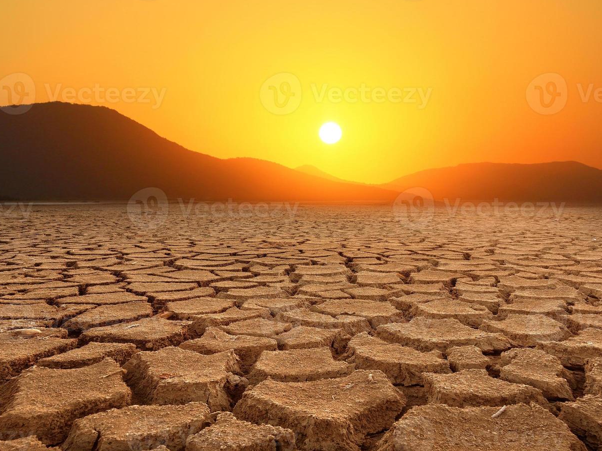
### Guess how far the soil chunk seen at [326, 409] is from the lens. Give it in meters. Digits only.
0.819

